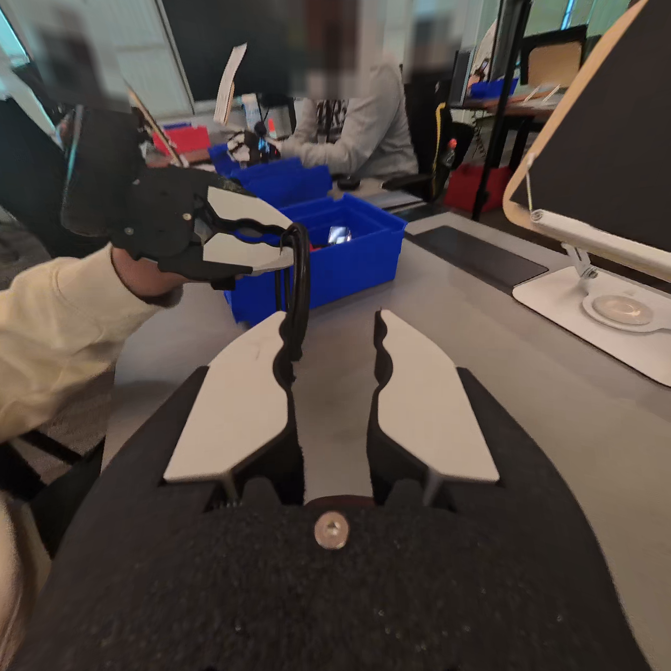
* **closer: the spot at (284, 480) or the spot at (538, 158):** the spot at (284, 480)
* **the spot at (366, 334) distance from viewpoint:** 0.409 meters
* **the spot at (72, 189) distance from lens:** 0.159 meters
